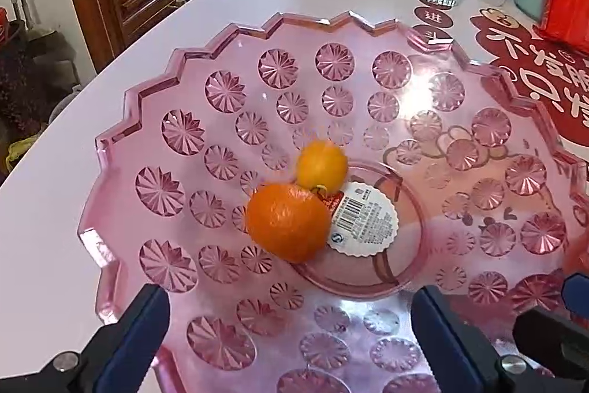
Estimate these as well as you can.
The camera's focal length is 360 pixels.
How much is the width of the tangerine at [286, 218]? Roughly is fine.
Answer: 4 cm
